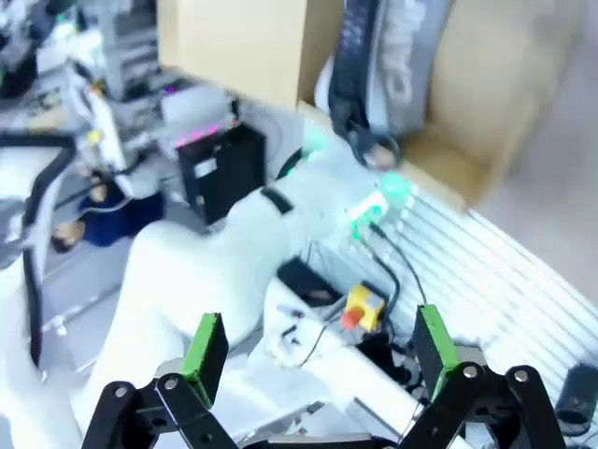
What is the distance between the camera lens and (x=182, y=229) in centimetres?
46.6

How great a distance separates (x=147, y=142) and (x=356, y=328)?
1.69m

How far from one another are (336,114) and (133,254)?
0.36 metres

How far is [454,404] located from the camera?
3.11 inches

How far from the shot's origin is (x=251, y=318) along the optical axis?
1.310ft

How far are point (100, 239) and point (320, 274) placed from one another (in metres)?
2.07

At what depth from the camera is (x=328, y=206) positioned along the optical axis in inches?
20.16

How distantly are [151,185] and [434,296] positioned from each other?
207.0 cm

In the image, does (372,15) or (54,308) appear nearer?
(372,15)

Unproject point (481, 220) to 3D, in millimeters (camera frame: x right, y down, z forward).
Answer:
(273, -17, 460)

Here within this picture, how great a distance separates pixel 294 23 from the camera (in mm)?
246

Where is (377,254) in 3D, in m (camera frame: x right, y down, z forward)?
(0.147, 0.044, 0.624)

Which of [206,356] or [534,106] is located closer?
[206,356]

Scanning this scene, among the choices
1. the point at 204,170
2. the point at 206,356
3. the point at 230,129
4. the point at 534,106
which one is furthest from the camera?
the point at 230,129

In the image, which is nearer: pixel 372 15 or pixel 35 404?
pixel 372 15

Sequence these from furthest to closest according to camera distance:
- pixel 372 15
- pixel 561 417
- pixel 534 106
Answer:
pixel 561 417 > pixel 534 106 > pixel 372 15

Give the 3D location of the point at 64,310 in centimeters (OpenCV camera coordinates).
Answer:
(-230.6, 77.0, 272.3)

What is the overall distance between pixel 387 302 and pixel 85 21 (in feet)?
6.66

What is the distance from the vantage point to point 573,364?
0.42 metres

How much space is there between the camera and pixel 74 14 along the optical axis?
145.4cm

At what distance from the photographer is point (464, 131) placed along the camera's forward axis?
0.28 m

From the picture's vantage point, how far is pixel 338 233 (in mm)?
565

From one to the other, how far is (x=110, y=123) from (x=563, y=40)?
1.95 metres
